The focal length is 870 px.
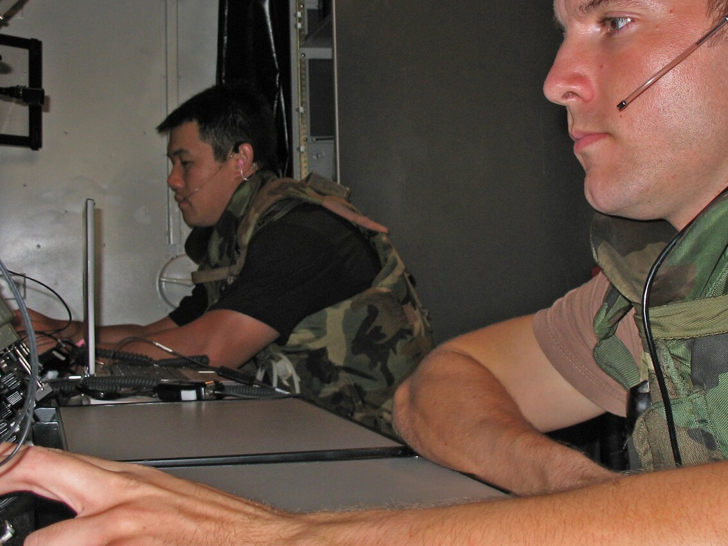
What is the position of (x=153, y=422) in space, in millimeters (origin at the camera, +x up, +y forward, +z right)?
(-274, 1611, -386)

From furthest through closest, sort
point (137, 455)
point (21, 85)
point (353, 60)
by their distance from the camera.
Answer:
point (21, 85) → point (353, 60) → point (137, 455)

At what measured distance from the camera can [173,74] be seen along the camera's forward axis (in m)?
4.33

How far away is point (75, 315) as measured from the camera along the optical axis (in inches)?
170

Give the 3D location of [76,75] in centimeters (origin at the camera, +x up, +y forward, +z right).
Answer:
(96, 423, -140)

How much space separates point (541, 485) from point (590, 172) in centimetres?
41

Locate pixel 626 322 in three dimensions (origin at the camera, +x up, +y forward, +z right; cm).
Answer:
(-7, 128, 39)

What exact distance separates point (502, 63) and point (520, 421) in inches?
91.0

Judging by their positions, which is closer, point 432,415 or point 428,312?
point 432,415

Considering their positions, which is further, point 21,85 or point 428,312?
point 21,85

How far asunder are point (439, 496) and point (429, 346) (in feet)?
5.30

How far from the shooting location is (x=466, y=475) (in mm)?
1137

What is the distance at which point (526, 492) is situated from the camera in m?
1.05

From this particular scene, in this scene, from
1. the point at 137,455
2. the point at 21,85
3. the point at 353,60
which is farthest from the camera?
the point at 21,85

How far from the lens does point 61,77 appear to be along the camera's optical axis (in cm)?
422

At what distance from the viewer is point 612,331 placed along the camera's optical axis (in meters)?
1.29

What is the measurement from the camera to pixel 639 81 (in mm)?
1050

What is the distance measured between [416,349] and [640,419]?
1.42 meters

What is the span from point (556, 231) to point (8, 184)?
258 centimetres

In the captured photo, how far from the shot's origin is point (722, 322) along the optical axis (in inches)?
37.4

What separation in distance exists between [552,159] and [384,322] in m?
1.17

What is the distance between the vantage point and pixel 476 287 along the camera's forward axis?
3.27 metres

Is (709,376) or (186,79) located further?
(186,79)
